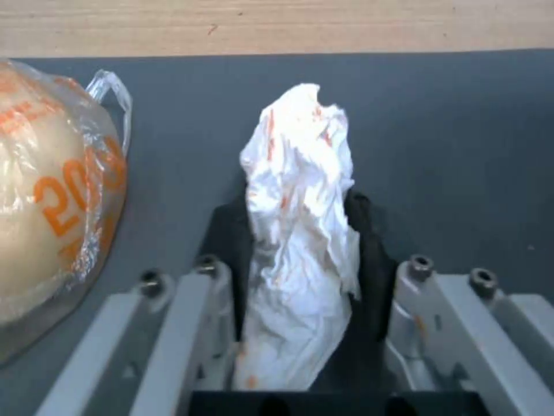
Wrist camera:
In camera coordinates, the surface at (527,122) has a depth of 162 millimeters.
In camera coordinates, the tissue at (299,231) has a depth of 108 millimeters.
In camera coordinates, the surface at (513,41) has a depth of 213 millimeters.
